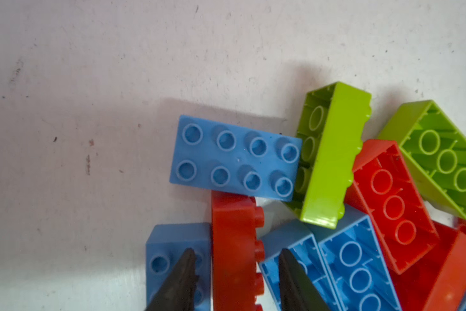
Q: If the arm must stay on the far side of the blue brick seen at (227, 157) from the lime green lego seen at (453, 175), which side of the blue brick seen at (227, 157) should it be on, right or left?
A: left
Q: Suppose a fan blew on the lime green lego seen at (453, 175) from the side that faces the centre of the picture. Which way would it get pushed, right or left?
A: right
